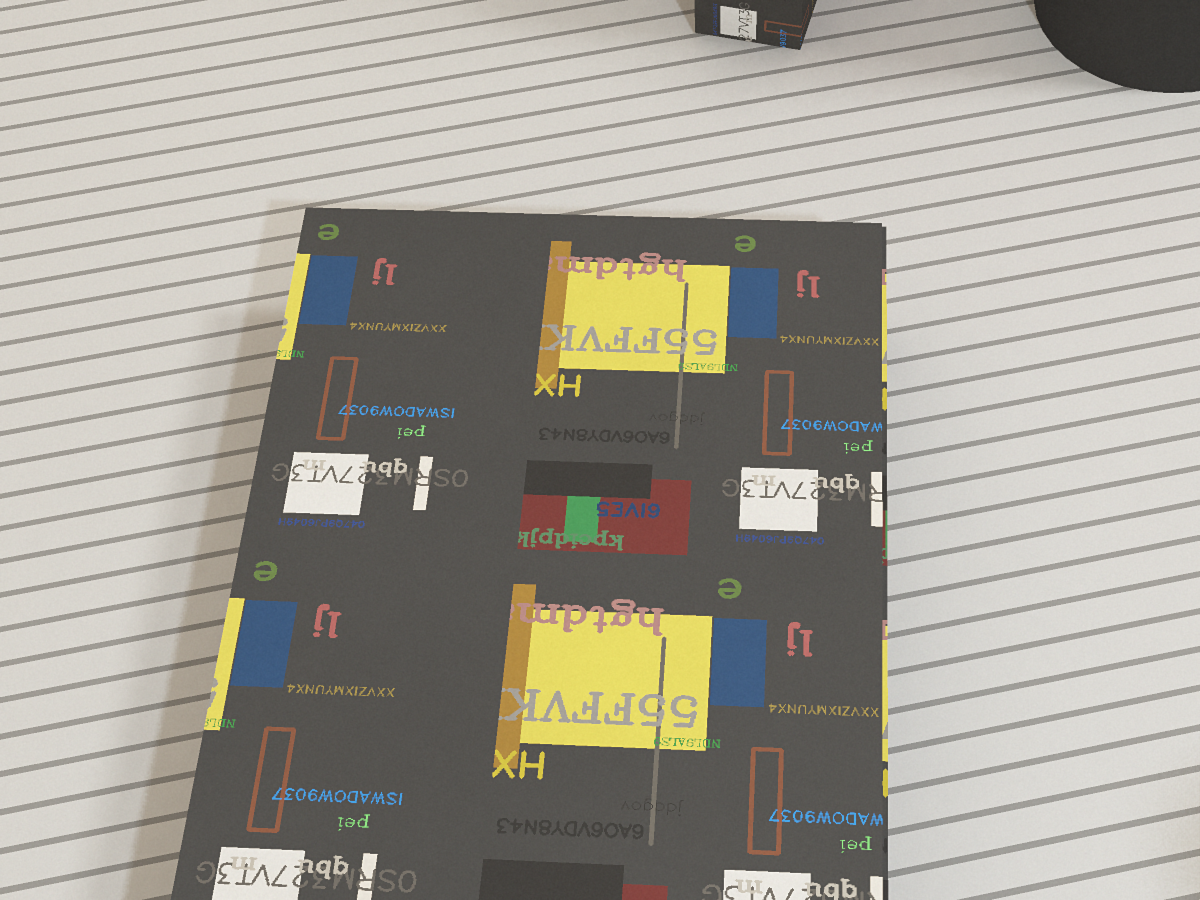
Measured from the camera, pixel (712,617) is 17.9 inches away.
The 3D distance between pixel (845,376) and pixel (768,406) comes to 0.7 inches.
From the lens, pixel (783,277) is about 19.9 inches away.
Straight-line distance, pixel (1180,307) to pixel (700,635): 6.0 inches.
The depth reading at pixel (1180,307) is 21.2 inches.
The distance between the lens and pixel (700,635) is 17.8 inches.
